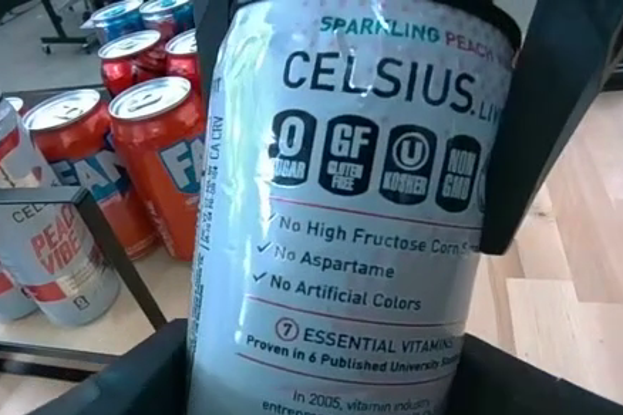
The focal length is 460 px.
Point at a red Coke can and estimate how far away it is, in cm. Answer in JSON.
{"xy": [131, 56], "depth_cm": 36.4}
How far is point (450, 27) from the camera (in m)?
0.064
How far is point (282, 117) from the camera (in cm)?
6.9
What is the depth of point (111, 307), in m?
0.337
